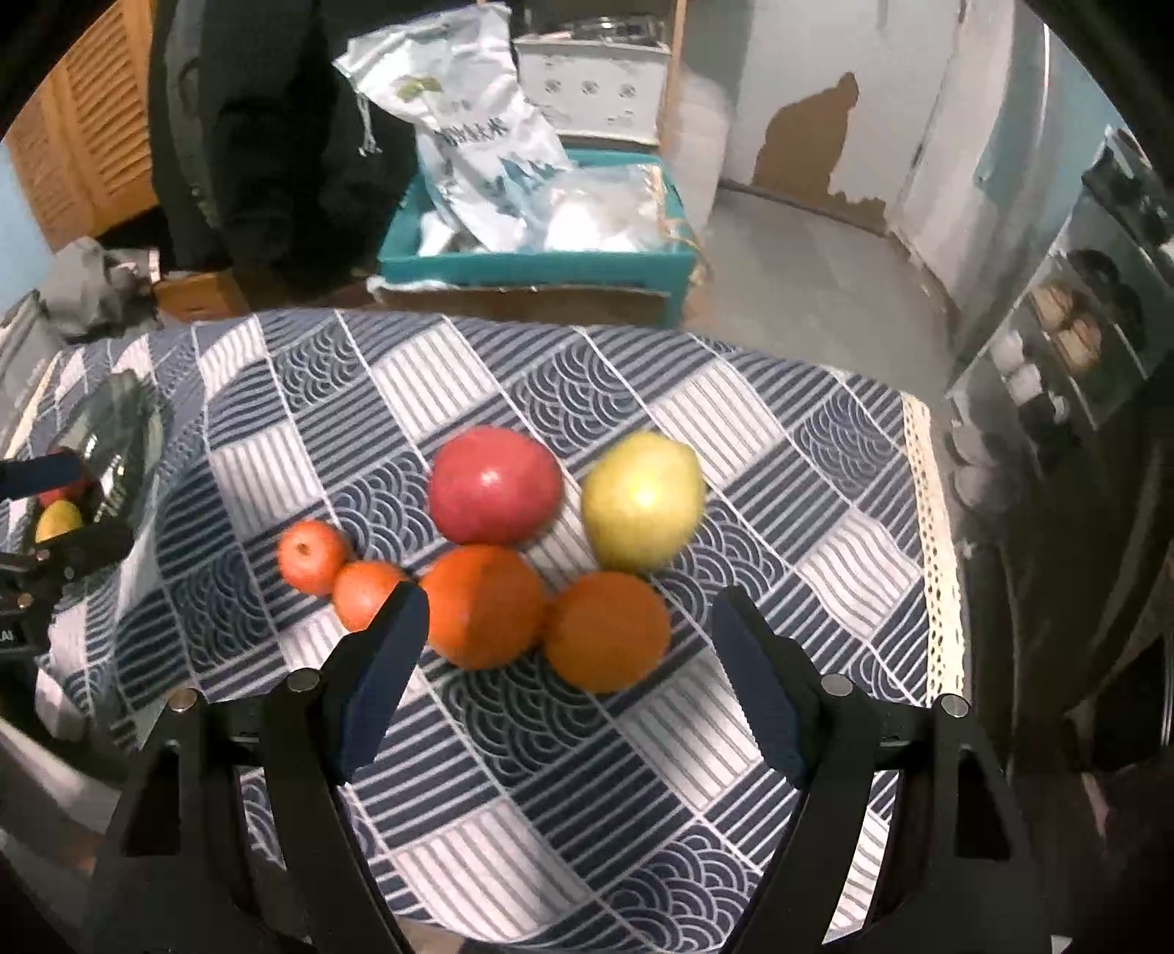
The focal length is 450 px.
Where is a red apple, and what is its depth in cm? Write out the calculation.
Location: (495, 488)
Edges: (430, 483), (562, 488)
Span in the image = sqrt((562 - 430)^2 + (488 - 483)^2) = 132 px
True span: about 6.9 cm
Depth = focal length * true span / span in the image = 450 * 6.9 / 132 = 23.5 cm
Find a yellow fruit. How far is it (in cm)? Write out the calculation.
Location: (646, 488)
Edges: (582, 496), (703, 509)
Span in the image = sqrt((703 - 582)^2 + (509 - 496)^2) = 122 px
True span: about 6.5 cm
Depth = focal length * true span / span in the image = 450 * 6.5 / 122 = 24.0 cm
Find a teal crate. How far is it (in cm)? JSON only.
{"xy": [662, 273], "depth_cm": 44.6}
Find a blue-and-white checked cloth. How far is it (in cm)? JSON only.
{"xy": [527, 809], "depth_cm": 18.7}
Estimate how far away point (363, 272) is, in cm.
76.9
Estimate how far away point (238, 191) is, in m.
0.39
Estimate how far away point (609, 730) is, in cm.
21.7
